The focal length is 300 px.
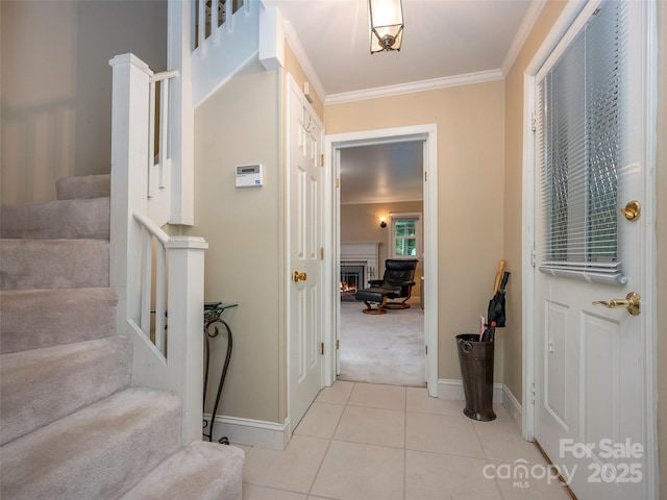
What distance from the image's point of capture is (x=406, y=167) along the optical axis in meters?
5.01

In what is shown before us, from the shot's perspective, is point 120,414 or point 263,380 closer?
point 120,414

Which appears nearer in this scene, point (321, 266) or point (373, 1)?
point (373, 1)

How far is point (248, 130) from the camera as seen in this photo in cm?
176

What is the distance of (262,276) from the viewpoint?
68.1 inches

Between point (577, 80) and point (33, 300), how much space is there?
7.89 feet

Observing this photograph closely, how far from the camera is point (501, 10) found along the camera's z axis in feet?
5.47

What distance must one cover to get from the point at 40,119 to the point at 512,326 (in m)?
3.81

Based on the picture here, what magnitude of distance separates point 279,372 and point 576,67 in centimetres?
204

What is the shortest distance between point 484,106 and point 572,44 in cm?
94

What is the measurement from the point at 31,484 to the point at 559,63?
8.19 ft

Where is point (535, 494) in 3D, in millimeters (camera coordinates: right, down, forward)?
(896, 1086, 1339)

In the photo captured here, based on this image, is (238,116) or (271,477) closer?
(271,477)

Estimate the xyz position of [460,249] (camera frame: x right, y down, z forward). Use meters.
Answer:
(0.97, 0.00, 2.30)

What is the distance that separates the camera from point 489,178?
2.25 m

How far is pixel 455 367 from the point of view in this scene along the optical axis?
2299mm

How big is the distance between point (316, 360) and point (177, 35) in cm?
236

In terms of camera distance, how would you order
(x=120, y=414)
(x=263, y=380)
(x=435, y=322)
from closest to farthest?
(x=120, y=414), (x=263, y=380), (x=435, y=322)

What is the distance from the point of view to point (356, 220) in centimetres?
791

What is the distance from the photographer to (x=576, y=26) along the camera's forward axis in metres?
1.29

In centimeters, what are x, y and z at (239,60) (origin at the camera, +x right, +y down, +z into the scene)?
(-56, -112, 178)

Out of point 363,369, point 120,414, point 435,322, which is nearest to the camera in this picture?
point 120,414

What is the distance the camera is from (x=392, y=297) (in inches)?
240
